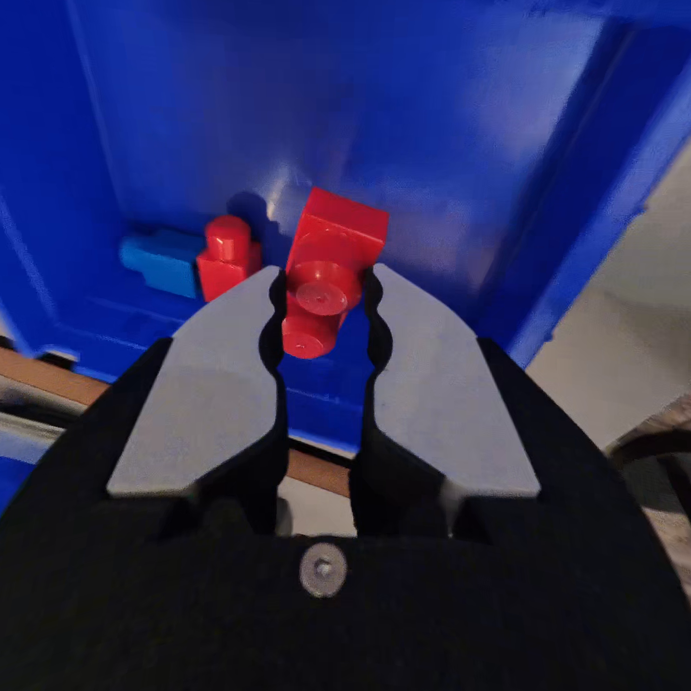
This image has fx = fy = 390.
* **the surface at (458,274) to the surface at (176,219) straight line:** 0.20 meters
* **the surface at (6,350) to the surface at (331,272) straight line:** 0.50 meters
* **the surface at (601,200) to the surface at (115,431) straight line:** 0.18 meters
